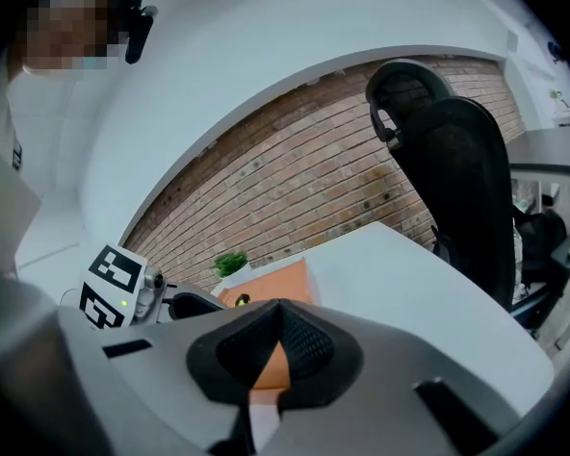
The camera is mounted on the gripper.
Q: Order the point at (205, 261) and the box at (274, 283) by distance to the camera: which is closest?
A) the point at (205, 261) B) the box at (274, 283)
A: B
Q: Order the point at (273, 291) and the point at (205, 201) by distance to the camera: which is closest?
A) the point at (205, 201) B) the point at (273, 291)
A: B
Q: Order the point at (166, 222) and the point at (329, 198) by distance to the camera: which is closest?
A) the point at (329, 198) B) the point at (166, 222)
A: A
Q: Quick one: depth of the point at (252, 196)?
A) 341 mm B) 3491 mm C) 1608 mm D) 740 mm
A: D
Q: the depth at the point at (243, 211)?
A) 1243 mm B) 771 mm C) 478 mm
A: B
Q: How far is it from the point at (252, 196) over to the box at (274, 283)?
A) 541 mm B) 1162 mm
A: A
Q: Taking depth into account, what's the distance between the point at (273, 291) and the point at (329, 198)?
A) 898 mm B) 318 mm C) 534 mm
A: C
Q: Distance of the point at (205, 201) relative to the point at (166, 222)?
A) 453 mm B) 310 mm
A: A
